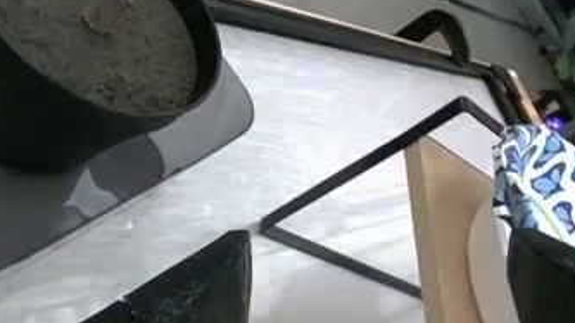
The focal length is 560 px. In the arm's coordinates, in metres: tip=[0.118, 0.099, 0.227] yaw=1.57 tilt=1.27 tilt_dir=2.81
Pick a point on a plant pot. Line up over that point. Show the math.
Plant pot: at (76, 38)
Going straight down, the gripper lands: below the image
Offset right in the image ≈ -0.052 m
Offset up in the image ≈ 0.153 m
Image right, in the arm's axes = (cos(yaw), sin(yaw)) = (cos(1.57), sin(1.57)) = (0.001, 1.000)
Image up, in the arm's axes = (-sin(yaw), cos(yaw)) = (-1.000, 0.001)
Move = offset right * image right + offset up * image up = -0.052 * (0.001, 1.000) + 0.153 * (-1.000, 0.001) = (-0.153, -0.052) m
Goal = tip + move = (0.118, 0.099) + (-0.153, -0.052) = (-0.035, 0.047) m
Distance to move = sqrt((-0.153)^2 + (-0.052)^2) = 0.162 m
Already lined up (within 0.02 m)? 0.162 >= 0.02, so no
